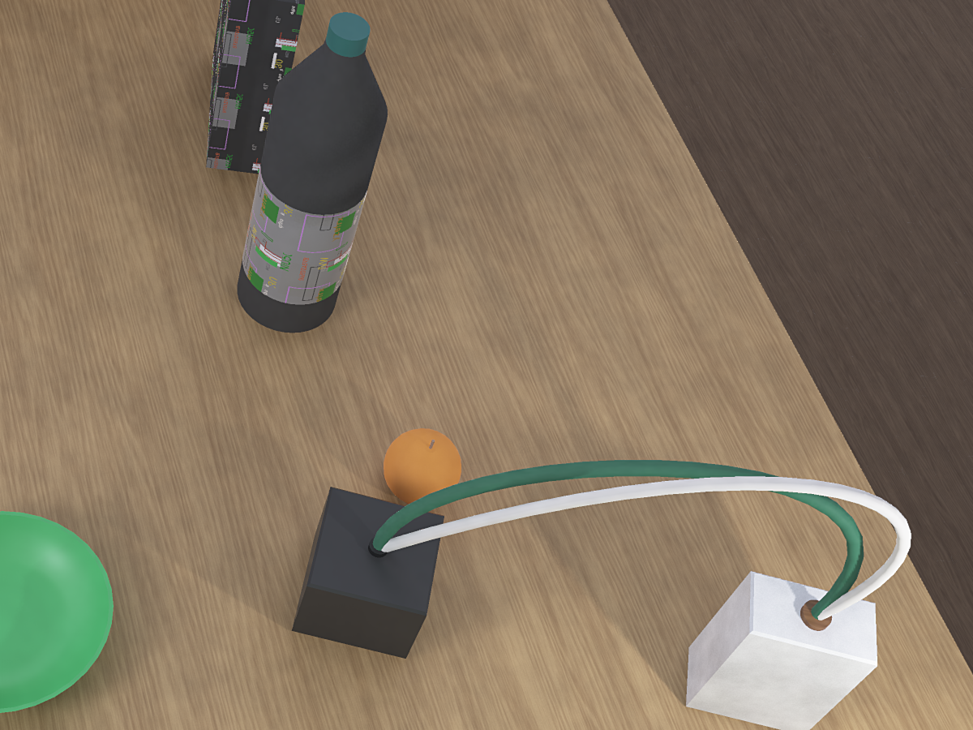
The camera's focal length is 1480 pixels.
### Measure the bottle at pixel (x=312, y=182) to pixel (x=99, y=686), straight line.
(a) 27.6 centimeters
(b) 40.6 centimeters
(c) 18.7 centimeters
(b)

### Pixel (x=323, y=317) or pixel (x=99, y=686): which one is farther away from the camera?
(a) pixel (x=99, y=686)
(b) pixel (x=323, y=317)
(b)

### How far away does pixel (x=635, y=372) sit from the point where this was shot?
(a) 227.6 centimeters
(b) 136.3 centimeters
(b)

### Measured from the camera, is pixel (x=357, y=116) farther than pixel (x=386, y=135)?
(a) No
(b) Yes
(a)

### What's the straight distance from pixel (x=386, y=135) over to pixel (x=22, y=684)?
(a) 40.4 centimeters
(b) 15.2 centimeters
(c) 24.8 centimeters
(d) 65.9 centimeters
(d)

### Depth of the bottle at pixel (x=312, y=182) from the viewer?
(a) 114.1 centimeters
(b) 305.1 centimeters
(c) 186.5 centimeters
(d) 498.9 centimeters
(a)

